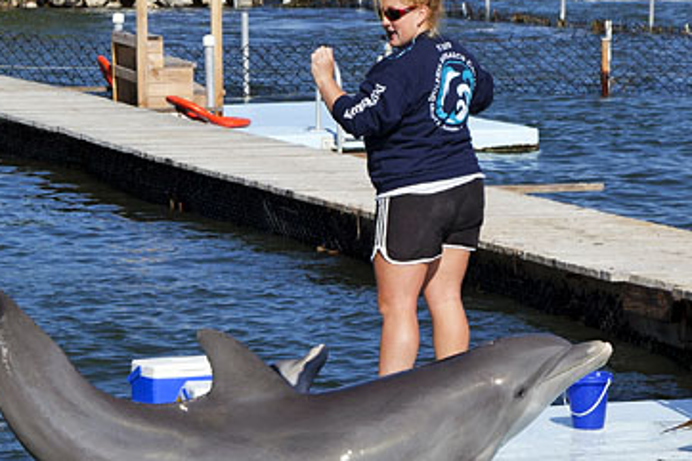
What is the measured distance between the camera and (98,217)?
1946 centimetres

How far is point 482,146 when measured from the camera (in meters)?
24.5

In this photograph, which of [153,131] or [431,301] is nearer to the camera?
[431,301]

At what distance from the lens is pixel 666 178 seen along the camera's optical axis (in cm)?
2340

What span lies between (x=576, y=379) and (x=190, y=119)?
16.8m

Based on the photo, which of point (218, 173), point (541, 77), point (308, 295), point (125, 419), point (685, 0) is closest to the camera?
point (125, 419)

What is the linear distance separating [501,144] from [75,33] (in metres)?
34.7

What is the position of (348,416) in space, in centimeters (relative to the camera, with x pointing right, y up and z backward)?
(1, -72, -737)

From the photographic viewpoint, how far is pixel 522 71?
4112 centimetres

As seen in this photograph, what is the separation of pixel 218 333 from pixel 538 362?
4.13 feet

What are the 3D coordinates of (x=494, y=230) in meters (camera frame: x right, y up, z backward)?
(1.19, 0.00, -15.16)

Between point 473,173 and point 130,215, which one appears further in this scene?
point 130,215

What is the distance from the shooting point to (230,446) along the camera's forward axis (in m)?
7.32

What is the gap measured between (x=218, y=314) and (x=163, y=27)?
4561 centimetres

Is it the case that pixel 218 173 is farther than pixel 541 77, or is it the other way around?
pixel 541 77

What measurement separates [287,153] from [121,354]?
25.3 ft

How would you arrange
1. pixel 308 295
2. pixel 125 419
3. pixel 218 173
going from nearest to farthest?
1. pixel 125 419
2. pixel 308 295
3. pixel 218 173

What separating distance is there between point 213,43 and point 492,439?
17.8m

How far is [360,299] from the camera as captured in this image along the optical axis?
15.0 meters

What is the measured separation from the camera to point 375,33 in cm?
5425

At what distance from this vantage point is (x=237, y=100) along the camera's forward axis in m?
33.2

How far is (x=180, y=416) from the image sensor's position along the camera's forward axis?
290 inches

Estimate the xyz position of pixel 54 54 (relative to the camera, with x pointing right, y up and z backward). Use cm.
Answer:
(-723, 436, -4710)
